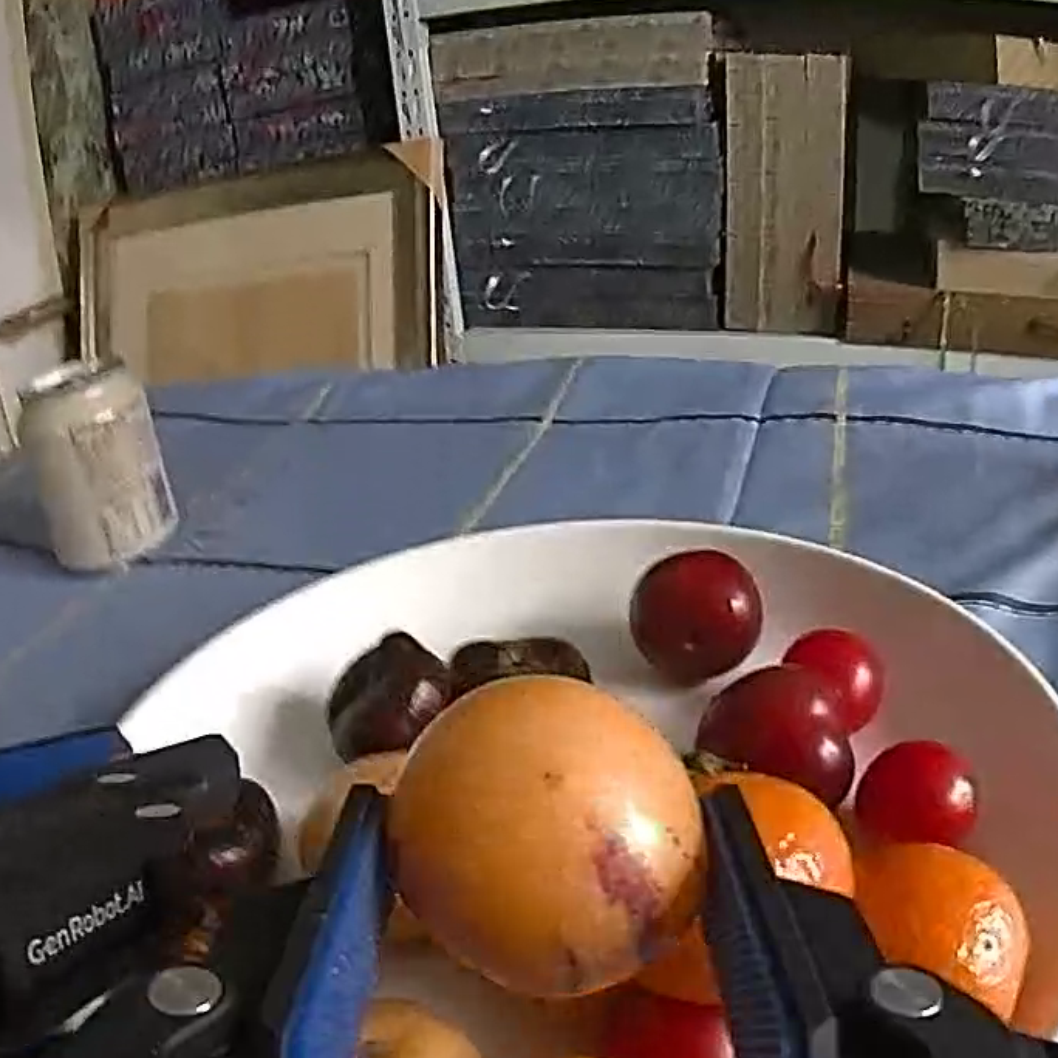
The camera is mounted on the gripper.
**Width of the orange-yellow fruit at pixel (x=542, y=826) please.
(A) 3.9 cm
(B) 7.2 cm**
(A) 3.9 cm

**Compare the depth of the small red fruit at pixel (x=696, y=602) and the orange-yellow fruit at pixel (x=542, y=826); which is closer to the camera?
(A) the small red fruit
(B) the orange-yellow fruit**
(B) the orange-yellow fruit

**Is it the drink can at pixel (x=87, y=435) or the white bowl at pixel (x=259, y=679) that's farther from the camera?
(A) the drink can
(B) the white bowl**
(A) the drink can

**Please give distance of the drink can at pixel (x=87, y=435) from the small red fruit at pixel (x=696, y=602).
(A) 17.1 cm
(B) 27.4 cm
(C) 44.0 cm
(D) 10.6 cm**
(B) 27.4 cm

